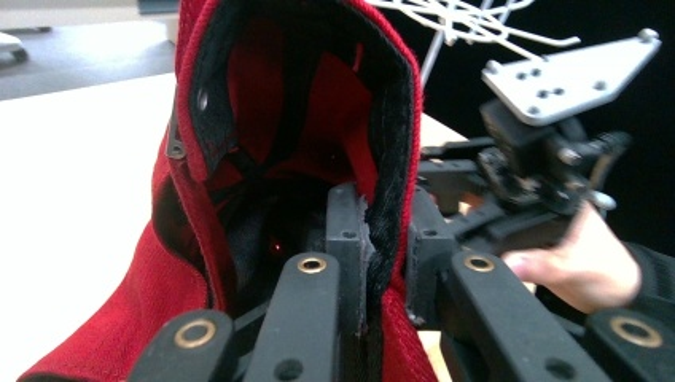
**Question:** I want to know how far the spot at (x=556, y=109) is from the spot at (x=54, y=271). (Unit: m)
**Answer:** 0.355 meters.

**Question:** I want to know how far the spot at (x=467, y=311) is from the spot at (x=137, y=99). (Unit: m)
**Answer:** 0.511 meters.

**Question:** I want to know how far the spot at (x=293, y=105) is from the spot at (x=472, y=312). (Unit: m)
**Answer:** 0.103 meters.

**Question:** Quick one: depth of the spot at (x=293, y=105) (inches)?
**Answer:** 5.4 inches.

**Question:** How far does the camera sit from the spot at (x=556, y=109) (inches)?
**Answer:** 6.5 inches.

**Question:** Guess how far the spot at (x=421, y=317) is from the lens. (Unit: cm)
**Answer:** 8.0 centimeters.

